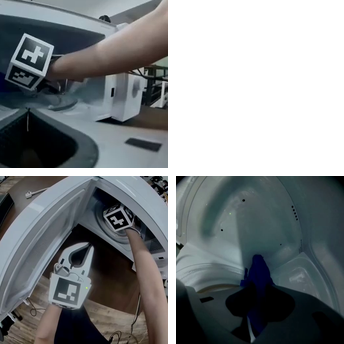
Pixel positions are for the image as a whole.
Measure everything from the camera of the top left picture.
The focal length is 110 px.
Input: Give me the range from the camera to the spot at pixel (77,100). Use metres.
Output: It's 0.33 m away.
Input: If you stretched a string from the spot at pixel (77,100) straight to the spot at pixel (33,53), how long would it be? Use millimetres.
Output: About 196 mm, straight-line.
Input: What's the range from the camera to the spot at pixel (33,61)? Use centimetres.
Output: It's roughly 16 cm from the lens.
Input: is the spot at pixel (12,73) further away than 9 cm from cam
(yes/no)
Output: Yes
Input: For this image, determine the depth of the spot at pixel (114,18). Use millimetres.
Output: Maybe 2727 mm.
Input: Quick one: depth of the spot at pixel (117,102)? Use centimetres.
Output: Depth: 32 cm.
